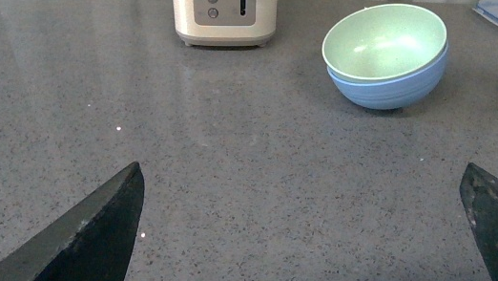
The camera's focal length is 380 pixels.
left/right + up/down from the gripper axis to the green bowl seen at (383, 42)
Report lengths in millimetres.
right: 145, down: 114

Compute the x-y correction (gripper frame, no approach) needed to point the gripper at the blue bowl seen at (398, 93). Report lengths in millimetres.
right: 134, down: 128

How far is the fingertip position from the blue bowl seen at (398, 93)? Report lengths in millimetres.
328

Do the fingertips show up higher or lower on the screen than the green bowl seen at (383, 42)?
lower

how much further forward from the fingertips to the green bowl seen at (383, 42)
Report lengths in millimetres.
378

